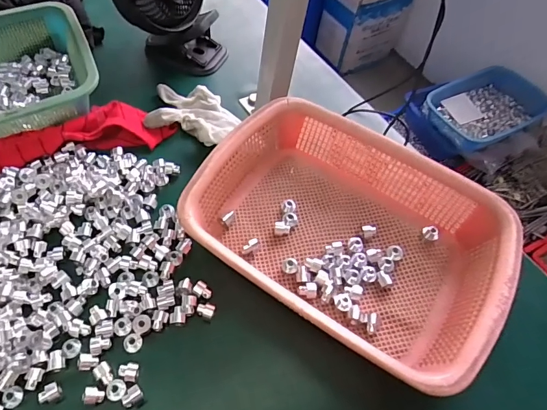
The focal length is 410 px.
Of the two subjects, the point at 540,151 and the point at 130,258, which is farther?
the point at 540,151

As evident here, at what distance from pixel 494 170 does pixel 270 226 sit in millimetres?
977

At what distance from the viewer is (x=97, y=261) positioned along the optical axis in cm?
41.3

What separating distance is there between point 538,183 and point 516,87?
0.303 meters

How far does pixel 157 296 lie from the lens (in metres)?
0.401

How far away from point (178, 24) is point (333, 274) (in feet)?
1.299

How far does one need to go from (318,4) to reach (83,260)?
1.389 m

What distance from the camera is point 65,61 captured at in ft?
1.778

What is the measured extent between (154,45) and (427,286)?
49.1 cm

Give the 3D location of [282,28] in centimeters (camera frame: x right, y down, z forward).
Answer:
(0.9, -18.8, 42.2)

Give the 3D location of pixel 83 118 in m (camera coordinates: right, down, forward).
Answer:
(-0.237, -0.108, 0.483)

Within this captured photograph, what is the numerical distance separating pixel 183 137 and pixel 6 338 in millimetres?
289

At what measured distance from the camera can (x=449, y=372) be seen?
1.109ft

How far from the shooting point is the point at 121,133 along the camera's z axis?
49.6 centimetres

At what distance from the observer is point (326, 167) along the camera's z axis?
0.506 metres

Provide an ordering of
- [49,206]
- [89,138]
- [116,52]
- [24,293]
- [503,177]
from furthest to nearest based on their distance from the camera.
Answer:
[503,177] → [116,52] → [89,138] → [49,206] → [24,293]

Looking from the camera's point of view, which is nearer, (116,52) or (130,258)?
(130,258)

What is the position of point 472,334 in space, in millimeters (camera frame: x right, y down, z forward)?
(163, 106, 359)

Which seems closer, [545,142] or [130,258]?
[130,258]

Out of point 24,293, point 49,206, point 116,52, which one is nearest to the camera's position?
point 24,293

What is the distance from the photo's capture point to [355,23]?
54.96 inches

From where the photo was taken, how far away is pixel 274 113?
46.4 centimetres

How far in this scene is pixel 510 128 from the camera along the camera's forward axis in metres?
1.222
